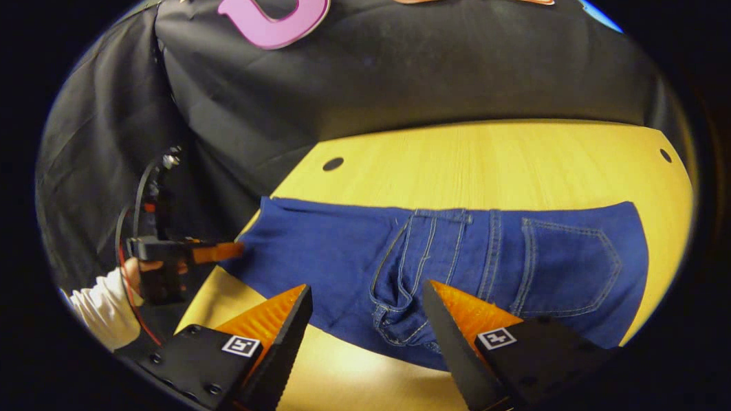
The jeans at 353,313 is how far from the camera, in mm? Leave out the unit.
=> 224
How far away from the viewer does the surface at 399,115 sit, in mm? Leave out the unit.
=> 475
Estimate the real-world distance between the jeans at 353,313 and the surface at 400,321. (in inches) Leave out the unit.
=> 2.3
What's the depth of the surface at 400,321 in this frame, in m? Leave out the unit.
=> 0.190
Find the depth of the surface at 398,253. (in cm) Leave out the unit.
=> 24.1
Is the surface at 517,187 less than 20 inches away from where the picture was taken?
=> yes
